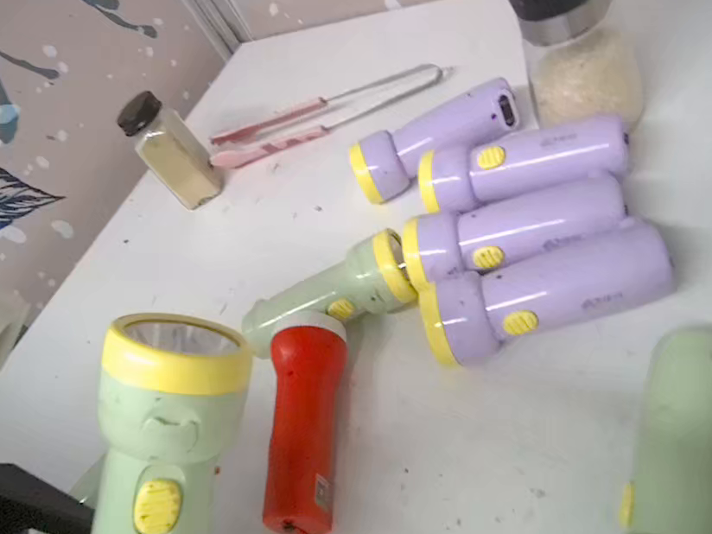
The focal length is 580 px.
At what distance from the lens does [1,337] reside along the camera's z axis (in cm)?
17.0

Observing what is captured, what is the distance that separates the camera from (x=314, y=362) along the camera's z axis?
338 mm

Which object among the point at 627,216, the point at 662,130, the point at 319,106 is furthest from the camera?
the point at 319,106

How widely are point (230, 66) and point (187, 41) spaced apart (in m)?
0.082

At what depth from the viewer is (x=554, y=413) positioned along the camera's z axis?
28.9 centimetres

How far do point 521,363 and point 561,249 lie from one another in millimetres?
60

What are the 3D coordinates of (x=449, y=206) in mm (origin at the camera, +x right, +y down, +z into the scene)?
(60, -35, 376)

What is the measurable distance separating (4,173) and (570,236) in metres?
0.618

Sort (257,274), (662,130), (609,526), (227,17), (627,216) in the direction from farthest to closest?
(227,17)
(257,274)
(662,130)
(627,216)
(609,526)

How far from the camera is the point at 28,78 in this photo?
26.03 inches

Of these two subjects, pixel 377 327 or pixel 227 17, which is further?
pixel 227 17

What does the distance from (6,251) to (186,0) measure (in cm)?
38.6

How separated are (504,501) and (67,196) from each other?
630mm

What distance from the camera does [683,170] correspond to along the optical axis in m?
0.339

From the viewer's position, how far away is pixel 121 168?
753 mm

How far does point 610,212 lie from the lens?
309 mm

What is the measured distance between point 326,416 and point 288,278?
148mm

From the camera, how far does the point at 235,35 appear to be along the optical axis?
0.829 metres

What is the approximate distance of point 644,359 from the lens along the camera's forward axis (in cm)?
28.5

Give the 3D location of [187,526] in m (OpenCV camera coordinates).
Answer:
(-0.050, 0.073, 0.169)

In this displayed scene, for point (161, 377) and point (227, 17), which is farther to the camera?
point (227, 17)

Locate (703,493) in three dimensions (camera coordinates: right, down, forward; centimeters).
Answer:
(12.4, 7.6, 20.8)

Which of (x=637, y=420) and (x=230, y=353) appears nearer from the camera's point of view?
(x=230, y=353)
